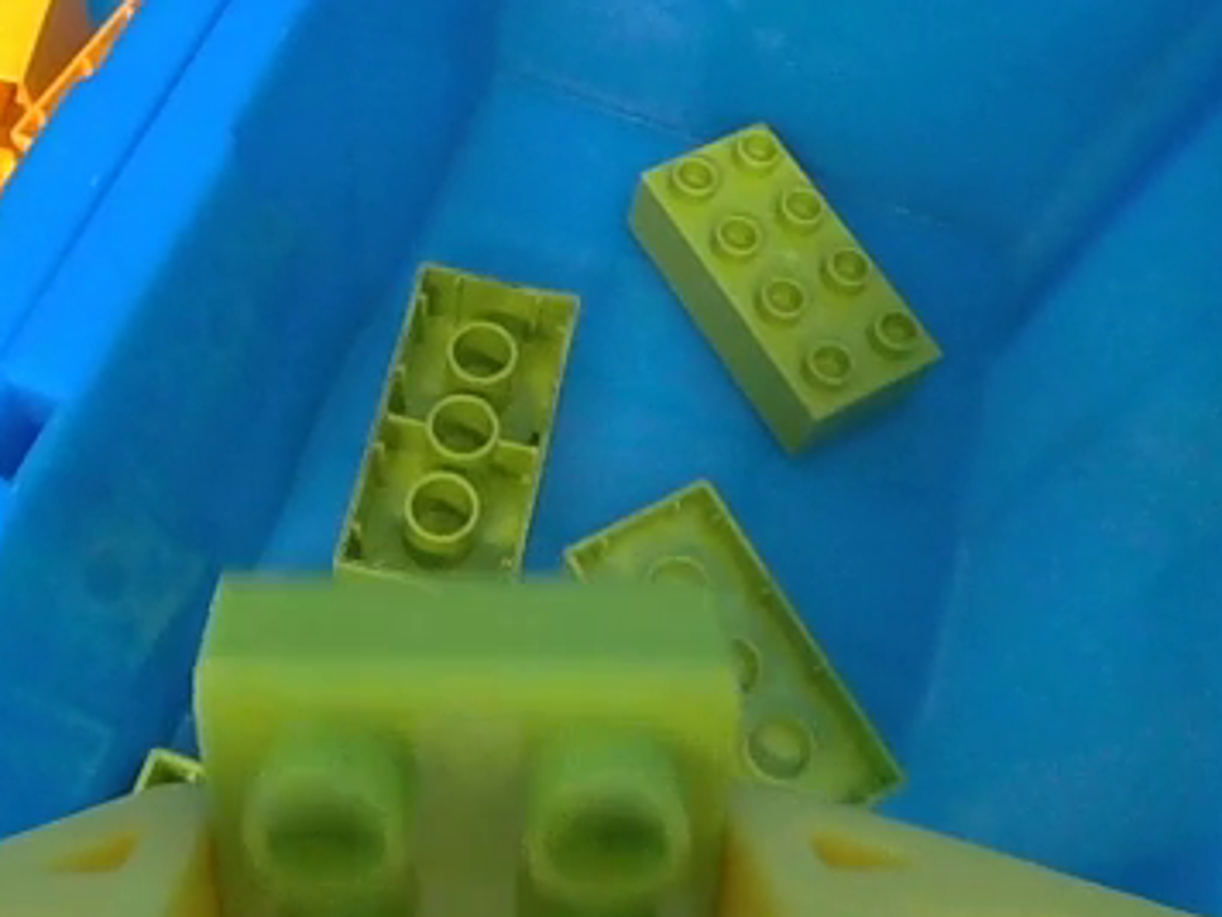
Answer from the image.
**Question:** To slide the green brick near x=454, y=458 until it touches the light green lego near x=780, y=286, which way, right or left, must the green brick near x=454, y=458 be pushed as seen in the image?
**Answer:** Right.

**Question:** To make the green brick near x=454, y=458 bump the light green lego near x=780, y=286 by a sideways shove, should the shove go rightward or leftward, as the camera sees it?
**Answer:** Rightward.

